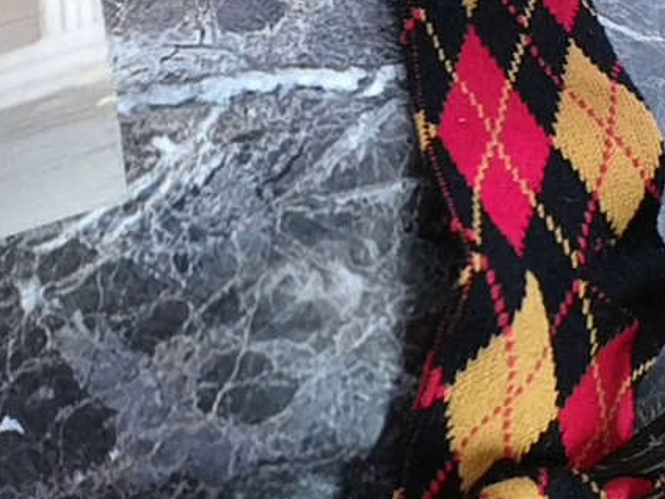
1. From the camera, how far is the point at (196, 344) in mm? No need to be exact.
Approximately 101mm.
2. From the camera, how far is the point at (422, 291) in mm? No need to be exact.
Approximately 119mm.
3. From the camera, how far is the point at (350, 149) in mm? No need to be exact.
Approximately 118mm.
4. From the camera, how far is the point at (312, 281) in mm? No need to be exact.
Approximately 111mm.
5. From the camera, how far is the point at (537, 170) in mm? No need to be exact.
Approximately 127mm.
